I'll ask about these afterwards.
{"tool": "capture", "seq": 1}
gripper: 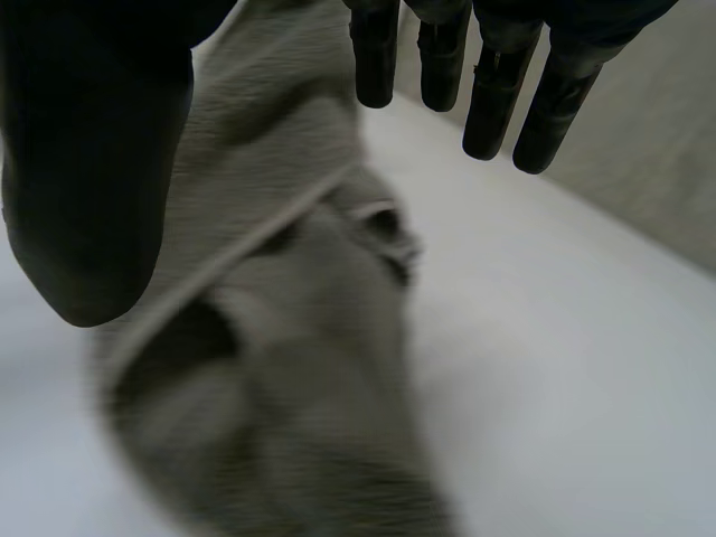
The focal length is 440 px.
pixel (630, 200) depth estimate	25.6 inches
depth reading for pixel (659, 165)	24.2 inches
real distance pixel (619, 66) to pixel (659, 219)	9.0 inches
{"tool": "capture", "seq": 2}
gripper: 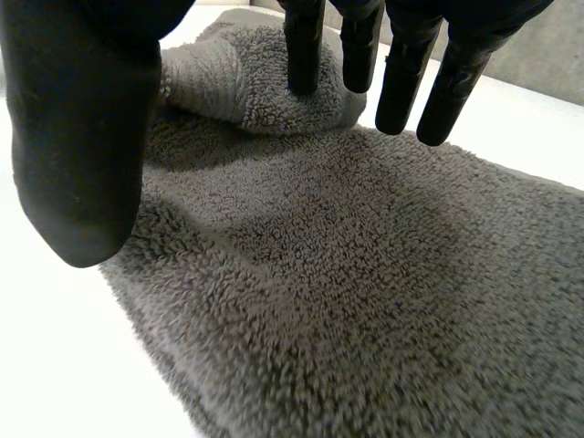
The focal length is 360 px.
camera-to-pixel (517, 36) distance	20.9 inches
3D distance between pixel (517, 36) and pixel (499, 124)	9.1 inches
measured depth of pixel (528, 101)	19.2 inches
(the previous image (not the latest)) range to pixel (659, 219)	24.6 inches
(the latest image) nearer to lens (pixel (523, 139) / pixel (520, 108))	Pixel (523, 139)
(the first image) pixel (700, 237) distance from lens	23.3 inches
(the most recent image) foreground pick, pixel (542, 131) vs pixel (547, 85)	Pixel (542, 131)
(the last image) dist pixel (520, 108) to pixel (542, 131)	3.0 inches
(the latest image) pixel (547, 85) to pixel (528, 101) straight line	2.9 inches
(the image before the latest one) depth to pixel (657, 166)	24.3 inches
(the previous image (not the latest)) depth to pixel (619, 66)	24.9 inches
